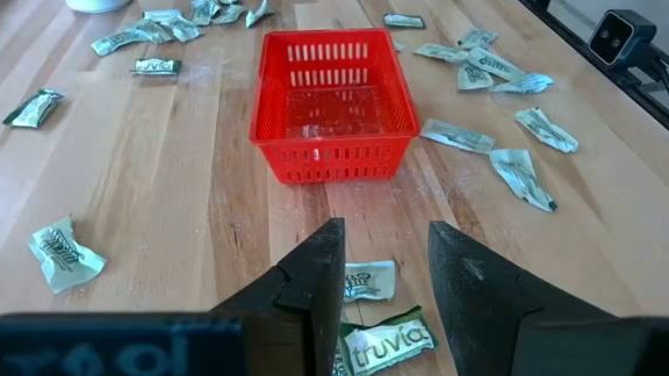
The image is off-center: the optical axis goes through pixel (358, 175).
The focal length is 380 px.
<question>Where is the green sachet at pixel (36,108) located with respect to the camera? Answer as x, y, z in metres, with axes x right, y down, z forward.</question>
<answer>[-0.300, -0.063, 0.347]</answer>
